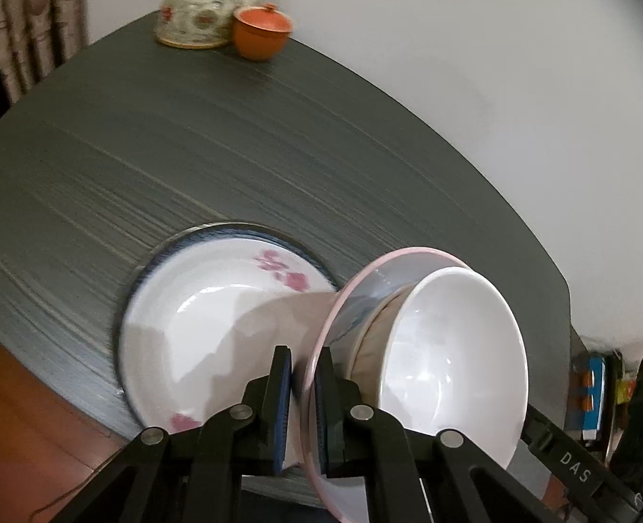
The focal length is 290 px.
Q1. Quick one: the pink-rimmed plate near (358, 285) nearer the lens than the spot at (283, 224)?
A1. yes

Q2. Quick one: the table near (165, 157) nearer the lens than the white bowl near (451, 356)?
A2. no

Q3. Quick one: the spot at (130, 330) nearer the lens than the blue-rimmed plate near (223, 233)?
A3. yes

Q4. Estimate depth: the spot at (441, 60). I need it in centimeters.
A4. 37.3 centimeters

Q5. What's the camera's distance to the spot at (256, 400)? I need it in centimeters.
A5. 8.5 centimeters

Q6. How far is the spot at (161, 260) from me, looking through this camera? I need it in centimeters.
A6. 19.6 centimeters

